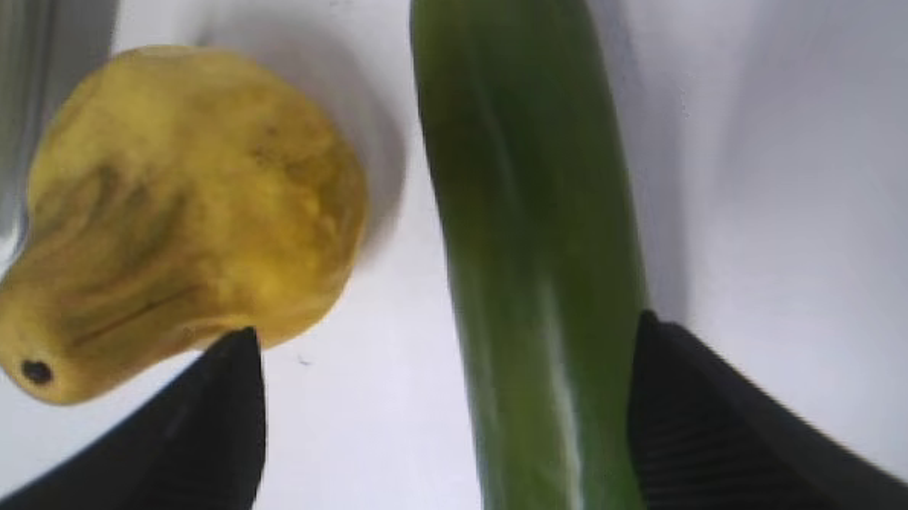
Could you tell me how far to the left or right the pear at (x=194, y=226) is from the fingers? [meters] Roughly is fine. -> It's 0.05 m left.
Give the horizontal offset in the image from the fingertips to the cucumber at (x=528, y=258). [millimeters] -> 16 mm right, roughly.
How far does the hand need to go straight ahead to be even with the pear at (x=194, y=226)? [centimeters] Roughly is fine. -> Close to 3 cm.
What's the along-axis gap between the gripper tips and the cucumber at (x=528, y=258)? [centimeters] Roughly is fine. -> Estimated 3 cm.
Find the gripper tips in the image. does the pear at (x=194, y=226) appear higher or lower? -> The pear at (x=194, y=226) is higher in the image.
